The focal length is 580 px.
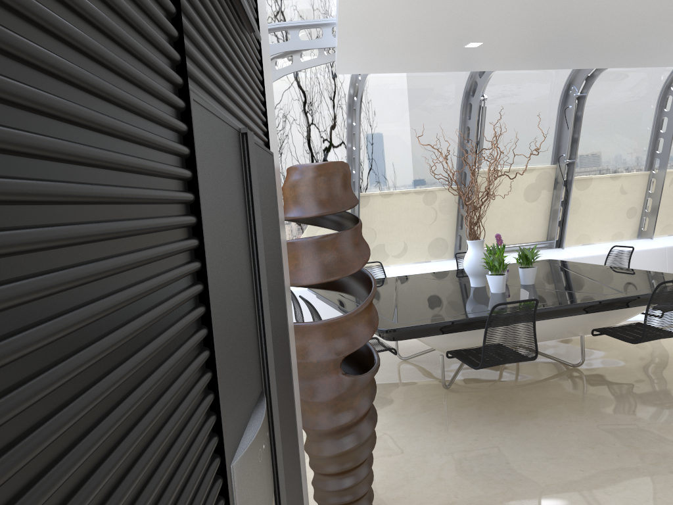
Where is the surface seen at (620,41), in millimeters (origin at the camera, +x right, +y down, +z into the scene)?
(2598, -1936, 5340)

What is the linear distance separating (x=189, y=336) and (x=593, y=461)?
133 inches

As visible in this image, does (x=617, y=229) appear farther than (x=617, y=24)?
Yes

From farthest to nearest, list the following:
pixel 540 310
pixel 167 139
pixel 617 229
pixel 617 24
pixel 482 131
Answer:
pixel 617 229 > pixel 482 131 > pixel 617 24 > pixel 540 310 > pixel 167 139

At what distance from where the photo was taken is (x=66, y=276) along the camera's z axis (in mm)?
404

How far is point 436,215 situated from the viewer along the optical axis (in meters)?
7.90

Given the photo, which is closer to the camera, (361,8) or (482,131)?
(361,8)

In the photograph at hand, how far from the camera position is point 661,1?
13.9 ft

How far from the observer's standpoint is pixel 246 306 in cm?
112

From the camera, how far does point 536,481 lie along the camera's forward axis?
325 cm

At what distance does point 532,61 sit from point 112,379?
20.3 ft

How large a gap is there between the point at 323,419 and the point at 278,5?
11.2ft

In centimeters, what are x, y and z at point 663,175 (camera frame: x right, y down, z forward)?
(472, -111, 841)

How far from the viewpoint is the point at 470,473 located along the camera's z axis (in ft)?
11.2

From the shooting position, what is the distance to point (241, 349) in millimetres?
1037

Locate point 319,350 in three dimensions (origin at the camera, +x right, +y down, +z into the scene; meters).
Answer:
(-0.08, 0.45, 2.71)

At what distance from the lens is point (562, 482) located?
322 cm

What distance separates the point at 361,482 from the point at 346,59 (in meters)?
3.70

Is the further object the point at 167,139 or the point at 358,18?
the point at 358,18

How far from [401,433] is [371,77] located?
14.4 feet

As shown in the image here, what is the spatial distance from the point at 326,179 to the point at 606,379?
11.3ft

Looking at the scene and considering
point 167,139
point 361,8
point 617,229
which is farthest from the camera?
point 617,229

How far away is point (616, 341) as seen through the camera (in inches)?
235
